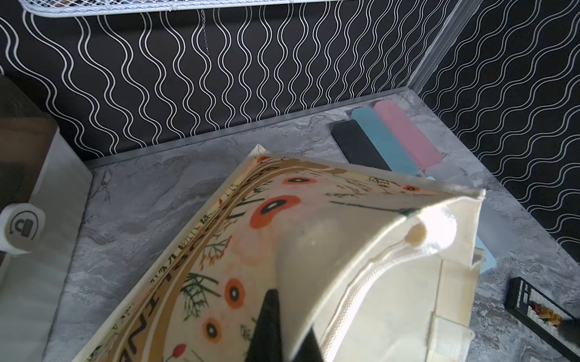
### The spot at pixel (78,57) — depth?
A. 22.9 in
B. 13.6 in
B.

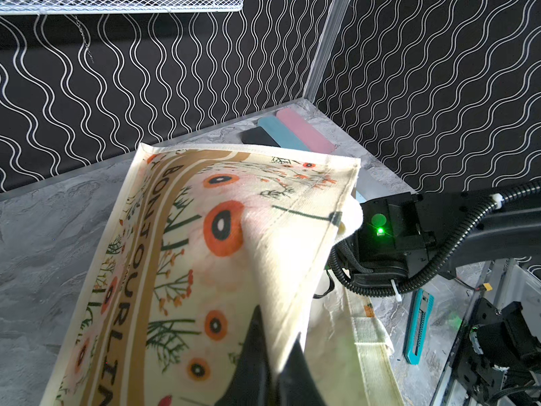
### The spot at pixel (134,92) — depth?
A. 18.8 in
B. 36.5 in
A.

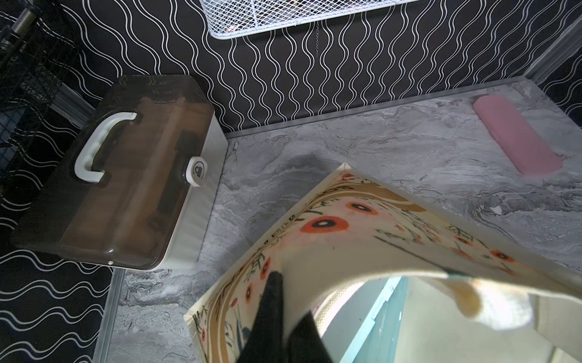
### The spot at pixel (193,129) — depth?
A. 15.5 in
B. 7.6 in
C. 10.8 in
A.

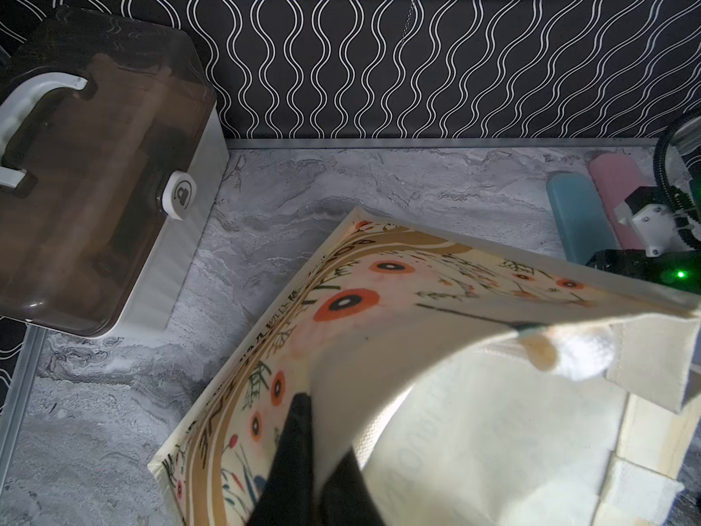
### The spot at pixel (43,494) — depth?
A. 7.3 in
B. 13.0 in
B.

